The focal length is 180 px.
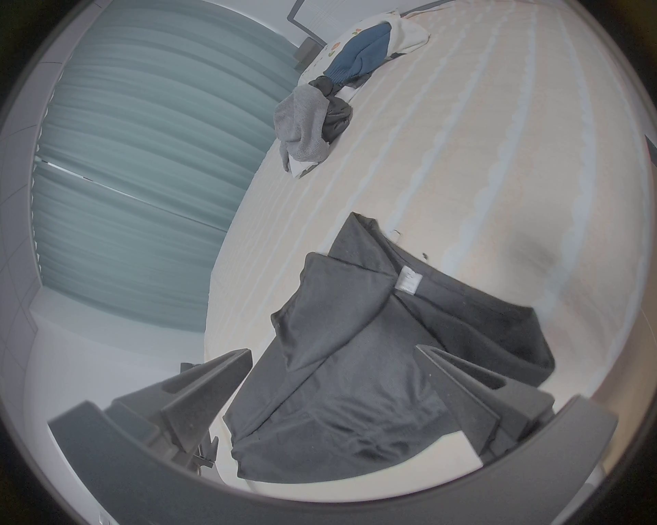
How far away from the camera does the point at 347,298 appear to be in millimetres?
178

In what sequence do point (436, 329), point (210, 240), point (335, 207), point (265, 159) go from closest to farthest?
point (436, 329) → point (335, 207) → point (265, 159) → point (210, 240)

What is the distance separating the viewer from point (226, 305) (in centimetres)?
61.7

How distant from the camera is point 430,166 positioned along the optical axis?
0.157 m

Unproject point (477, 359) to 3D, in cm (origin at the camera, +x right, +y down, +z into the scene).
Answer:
(9.3, 6.0, 8.2)

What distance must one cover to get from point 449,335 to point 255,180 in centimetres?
114.8

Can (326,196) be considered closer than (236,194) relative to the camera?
Yes

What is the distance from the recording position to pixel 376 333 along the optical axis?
146 millimetres

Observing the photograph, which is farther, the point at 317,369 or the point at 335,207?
the point at 335,207

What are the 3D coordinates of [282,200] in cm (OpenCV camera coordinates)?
(-12.3, -16.8, 44.9)

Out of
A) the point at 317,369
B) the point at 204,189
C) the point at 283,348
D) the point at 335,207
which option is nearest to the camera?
the point at 317,369

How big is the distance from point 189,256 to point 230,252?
1039 mm

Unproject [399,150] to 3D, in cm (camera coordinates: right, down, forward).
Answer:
(9.1, -14.5, 19.5)

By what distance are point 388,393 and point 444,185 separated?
0.190 meters

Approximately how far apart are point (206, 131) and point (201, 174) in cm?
34.2

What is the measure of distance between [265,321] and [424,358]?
31.6cm

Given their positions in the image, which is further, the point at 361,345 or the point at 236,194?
the point at 236,194

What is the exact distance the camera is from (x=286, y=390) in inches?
8.12

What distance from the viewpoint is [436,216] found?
0.144m

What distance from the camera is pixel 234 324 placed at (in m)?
0.479

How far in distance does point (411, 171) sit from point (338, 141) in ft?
0.713

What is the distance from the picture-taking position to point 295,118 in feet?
0.956

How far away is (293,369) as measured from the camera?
0.670 ft
